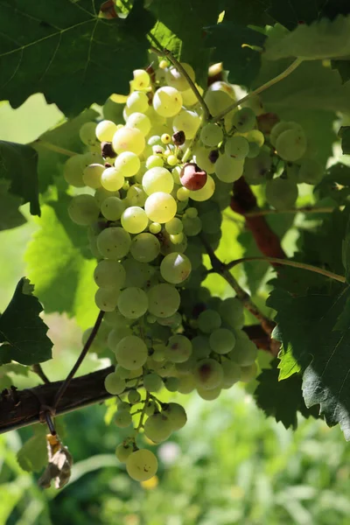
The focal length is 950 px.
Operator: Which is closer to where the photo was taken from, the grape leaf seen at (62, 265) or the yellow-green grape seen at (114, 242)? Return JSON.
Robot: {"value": "yellow-green grape"}
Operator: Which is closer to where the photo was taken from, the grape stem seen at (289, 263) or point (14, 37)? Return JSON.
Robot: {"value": "point (14, 37)"}
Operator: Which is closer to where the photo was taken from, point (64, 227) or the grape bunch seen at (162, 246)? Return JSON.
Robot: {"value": "grape bunch seen at (162, 246)"}
